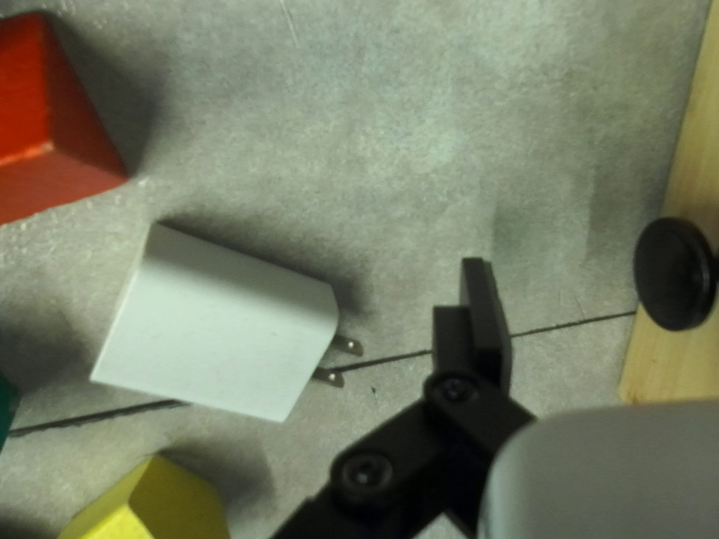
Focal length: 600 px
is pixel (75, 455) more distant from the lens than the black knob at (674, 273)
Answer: yep
